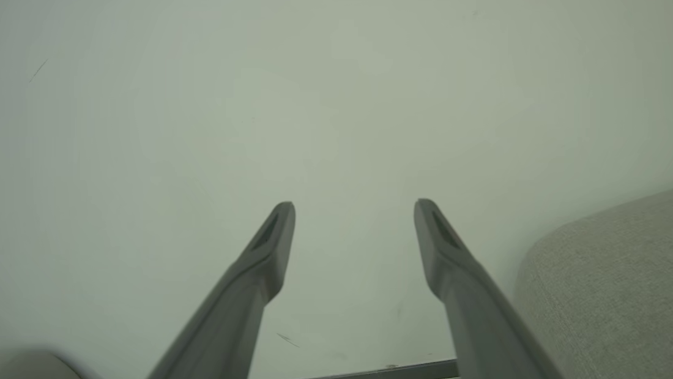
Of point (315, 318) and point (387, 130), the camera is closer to point (387, 130).
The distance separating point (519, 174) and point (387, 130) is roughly 0.171 m.
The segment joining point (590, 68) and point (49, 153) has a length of 0.772 m.
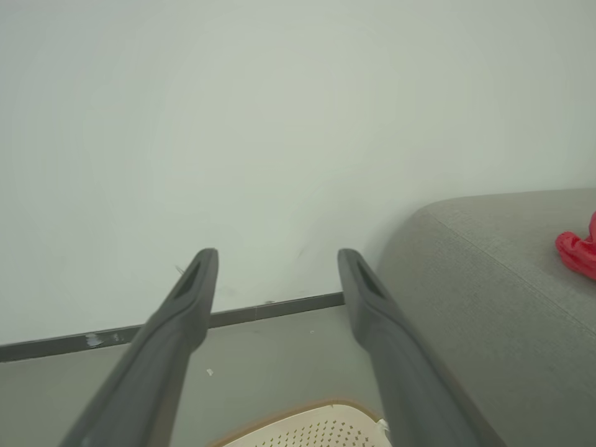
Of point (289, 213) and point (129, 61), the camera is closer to point (129, 61).
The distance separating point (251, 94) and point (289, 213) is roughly 0.230 m.
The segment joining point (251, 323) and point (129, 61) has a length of 0.558 m.
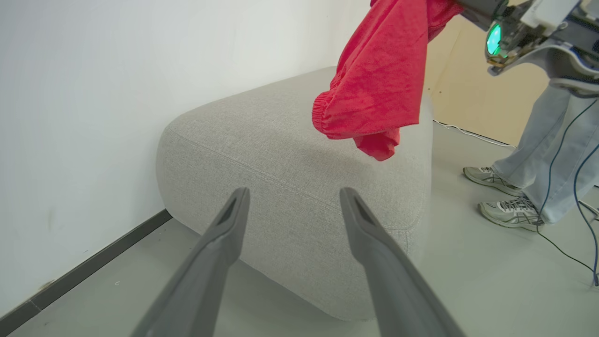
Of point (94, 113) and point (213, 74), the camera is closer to point (94, 113).
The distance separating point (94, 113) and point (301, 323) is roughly 0.565 m.
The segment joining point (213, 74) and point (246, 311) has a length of 0.545 m.
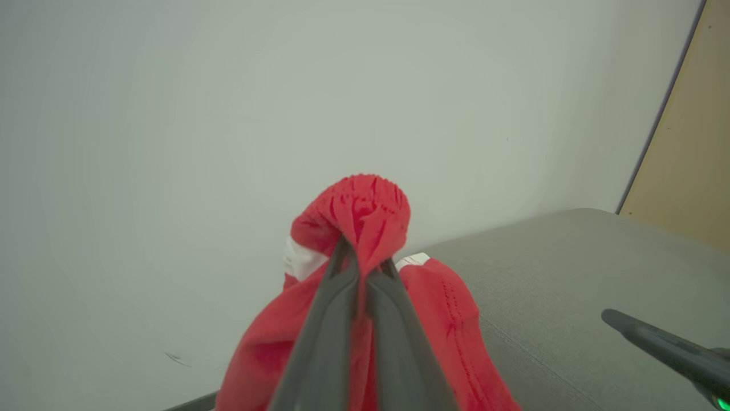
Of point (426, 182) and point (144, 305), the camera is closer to point (144, 305).
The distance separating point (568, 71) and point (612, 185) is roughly 0.845 m.
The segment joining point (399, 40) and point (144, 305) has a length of 0.586 m.
